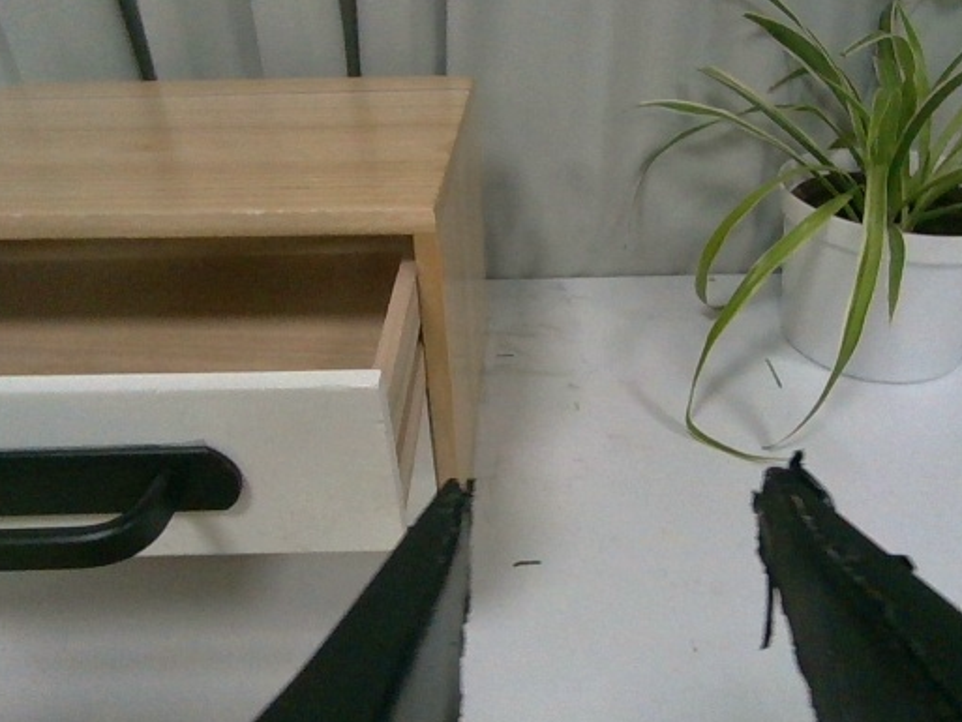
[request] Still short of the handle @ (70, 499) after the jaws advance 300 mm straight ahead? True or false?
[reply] false
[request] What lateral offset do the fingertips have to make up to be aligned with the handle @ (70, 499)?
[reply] left: 0.163 m
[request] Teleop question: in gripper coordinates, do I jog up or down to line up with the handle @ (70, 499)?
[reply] down
